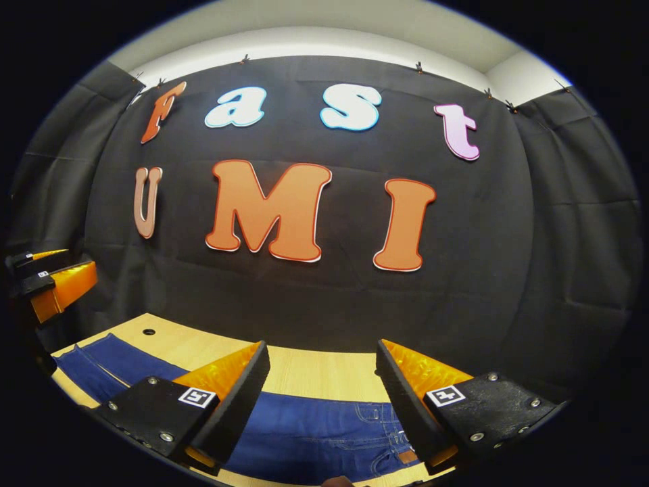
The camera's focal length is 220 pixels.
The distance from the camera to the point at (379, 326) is 652 mm.
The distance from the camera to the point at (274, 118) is 574 mm.
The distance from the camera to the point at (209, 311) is 638 mm.
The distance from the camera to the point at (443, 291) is 642 mm.
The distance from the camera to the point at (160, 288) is 618 mm.
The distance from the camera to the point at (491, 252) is 631 mm.
